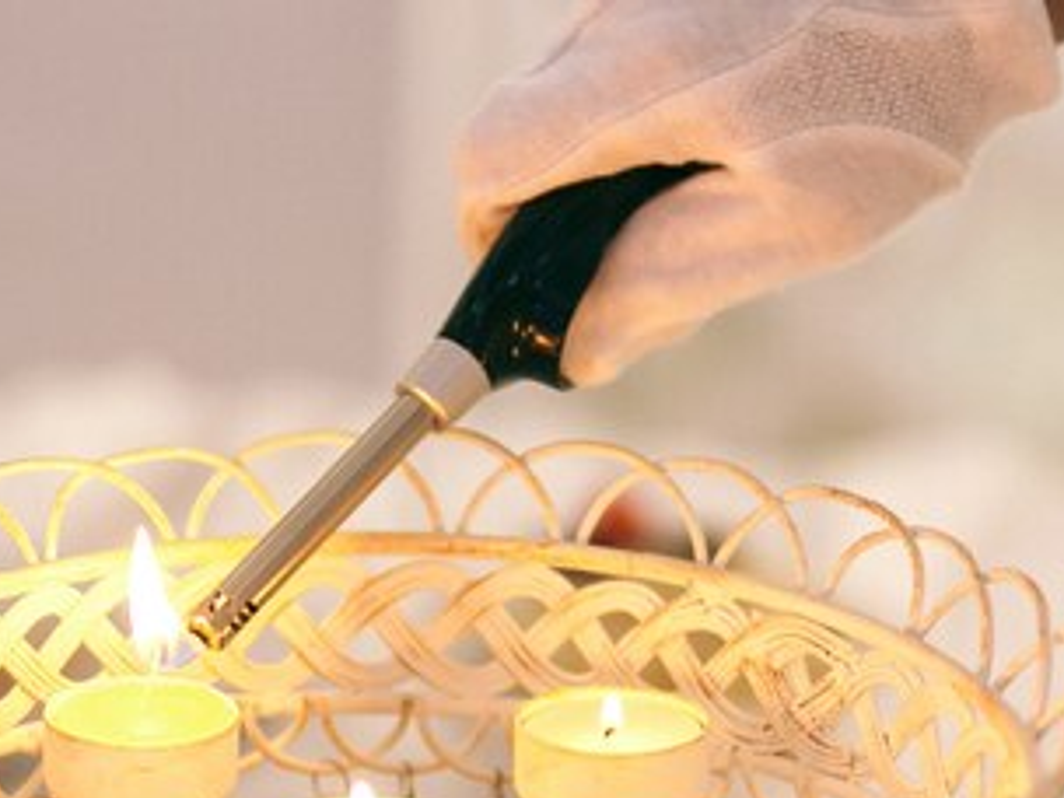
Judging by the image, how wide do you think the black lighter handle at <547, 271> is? I'd put it at 0.020 meters.
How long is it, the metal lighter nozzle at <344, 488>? About 0.074 meters, I think.
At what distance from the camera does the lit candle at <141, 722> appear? About 0.782 meters.
